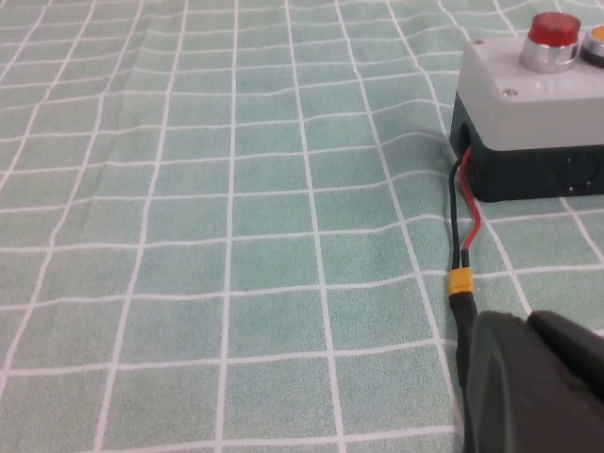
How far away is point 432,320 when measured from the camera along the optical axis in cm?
26.2

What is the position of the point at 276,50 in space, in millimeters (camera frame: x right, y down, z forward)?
(-24, -155, 491)

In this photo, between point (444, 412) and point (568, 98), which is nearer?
point (444, 412)

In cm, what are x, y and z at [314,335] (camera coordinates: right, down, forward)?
(0.5, 4.8, 26.6)

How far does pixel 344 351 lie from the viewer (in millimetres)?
256

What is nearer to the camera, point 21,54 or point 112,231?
point 112,231

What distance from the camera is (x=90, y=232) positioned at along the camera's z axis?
0.342 meters

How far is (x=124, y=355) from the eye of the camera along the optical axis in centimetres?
27.3

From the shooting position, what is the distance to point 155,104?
0.444 meters

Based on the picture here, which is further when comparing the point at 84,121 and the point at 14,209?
the point at 84,121

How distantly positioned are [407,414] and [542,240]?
12.1 centimetres

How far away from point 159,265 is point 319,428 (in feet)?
0.437

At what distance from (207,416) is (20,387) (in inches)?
3.67

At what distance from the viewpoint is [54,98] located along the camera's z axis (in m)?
0.467

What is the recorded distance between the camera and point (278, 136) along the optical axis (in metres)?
0.395

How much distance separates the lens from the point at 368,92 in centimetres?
42.2

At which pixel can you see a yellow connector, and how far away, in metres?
(460,280), 0.270 metres

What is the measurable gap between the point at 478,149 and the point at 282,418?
173 millimetres
